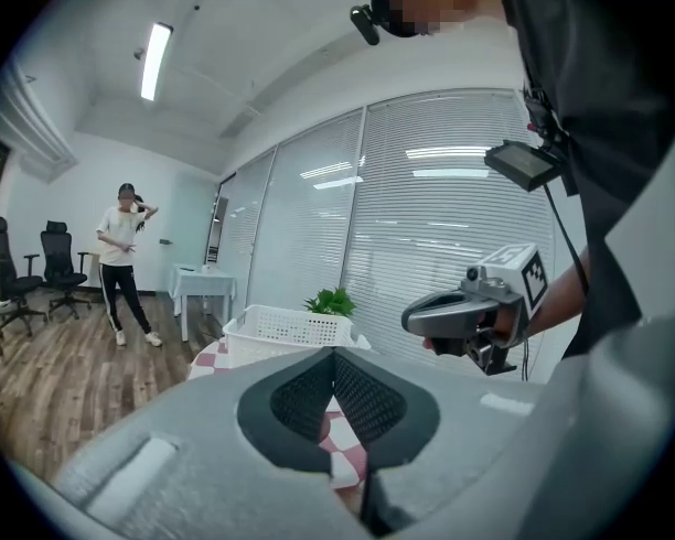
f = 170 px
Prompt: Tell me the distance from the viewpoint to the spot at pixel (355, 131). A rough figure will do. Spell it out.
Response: One hundred four centimetres.

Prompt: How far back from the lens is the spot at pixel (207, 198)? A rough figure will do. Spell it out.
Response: Two hundred sixty-four centimetres.

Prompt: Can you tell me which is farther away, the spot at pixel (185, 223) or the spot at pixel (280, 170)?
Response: The spot at pixel (185, 223).

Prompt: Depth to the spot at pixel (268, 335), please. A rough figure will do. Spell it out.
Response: Fifty-six centimetres.

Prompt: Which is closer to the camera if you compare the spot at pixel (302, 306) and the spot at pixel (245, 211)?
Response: The spot at pixel (302, 306).

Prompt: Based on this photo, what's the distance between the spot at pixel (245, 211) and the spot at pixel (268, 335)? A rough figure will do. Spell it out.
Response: One hundred eighty-three centimetres.

